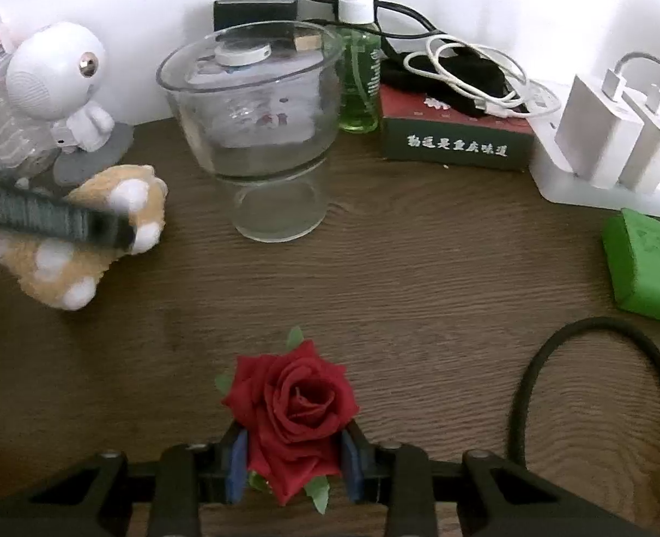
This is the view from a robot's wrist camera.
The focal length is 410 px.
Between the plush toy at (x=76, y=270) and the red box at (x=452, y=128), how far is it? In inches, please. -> 9.6
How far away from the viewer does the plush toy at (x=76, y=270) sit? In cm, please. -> 18.5
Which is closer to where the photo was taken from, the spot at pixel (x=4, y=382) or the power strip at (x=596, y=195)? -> spot at pixel (x=4, y=382)
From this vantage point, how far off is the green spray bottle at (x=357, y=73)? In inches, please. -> 10.4
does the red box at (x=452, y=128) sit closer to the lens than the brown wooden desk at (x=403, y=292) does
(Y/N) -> N
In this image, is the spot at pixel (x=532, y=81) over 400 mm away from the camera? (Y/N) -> N
